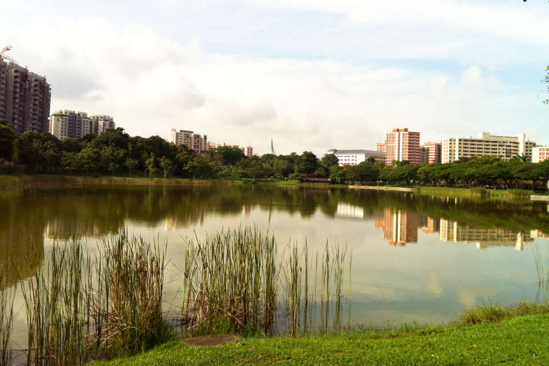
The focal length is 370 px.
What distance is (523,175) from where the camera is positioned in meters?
45.7

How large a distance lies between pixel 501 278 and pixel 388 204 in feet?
76.3

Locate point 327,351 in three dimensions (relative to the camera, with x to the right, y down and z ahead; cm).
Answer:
(62, 198, 439)

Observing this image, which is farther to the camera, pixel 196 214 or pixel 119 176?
pixel 119 176

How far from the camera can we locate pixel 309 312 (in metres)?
6.72

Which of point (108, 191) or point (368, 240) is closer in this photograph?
point (368, 240)

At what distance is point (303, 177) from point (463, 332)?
74.1m

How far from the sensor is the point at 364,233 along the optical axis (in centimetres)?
1631

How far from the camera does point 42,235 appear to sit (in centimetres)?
1225

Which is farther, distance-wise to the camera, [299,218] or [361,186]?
[361,186]

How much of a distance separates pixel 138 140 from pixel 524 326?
61.8 metres

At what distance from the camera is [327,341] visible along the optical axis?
501 cm

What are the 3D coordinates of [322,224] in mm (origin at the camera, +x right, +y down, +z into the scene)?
(2373, 2060, 18578)

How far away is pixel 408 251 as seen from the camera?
503 inches

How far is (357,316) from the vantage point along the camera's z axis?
6.70 meters

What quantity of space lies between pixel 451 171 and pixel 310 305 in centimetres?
5674

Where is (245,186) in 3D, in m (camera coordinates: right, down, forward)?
(-4.70, 0.59, 59.66)

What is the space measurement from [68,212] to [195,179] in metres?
41.9

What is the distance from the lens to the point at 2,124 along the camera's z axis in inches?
1491

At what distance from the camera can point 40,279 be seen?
24.5 ft

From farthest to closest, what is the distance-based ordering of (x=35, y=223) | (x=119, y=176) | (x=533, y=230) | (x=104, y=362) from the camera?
(x=119, y=176) > (x=533, y=230) > (x=35, y=223) > (x=104, y=362)

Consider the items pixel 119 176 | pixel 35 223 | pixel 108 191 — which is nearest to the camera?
pixel 35 223

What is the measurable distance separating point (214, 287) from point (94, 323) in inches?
69.8
